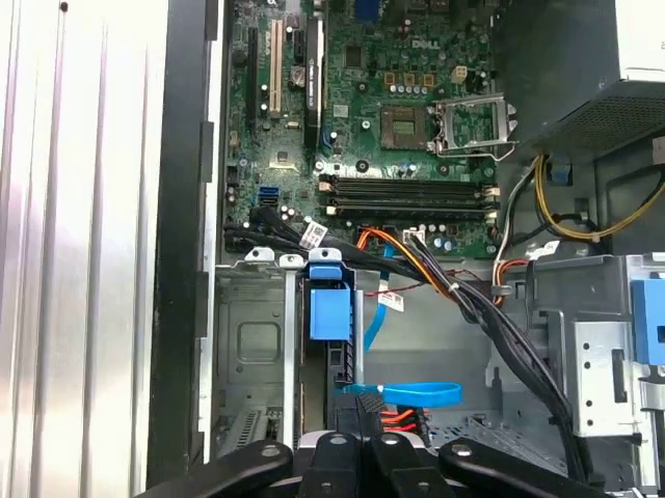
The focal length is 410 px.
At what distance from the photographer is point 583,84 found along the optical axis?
10.84 inches

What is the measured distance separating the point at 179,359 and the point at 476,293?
21.7 centimetres

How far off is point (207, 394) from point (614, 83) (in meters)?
0.294

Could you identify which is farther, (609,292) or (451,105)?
(451,105)

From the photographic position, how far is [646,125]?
12.00 inches

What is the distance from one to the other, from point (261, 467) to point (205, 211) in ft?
0.433

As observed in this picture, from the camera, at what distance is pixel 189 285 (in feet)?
0.637

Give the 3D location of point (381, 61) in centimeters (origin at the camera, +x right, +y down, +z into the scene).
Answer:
(4.8, -18.1, 38.2)

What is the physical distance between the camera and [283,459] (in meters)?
0.110

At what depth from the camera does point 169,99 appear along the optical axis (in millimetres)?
201

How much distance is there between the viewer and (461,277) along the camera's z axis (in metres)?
0.377

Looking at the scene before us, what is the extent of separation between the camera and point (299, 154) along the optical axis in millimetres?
366

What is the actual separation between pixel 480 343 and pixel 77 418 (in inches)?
14.19

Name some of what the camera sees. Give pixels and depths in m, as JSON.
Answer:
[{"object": "disk", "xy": [329, 312], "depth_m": 0.216}, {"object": "motherboard", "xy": [395, 104], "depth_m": 0.377}]

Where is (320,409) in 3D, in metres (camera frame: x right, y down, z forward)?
(-0.005, 0.081, 0.216)

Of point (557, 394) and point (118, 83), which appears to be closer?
point (557, 394)

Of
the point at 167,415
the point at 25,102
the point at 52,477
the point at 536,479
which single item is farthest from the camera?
the point at 25,102

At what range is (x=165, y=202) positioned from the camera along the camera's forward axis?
7.74 inches
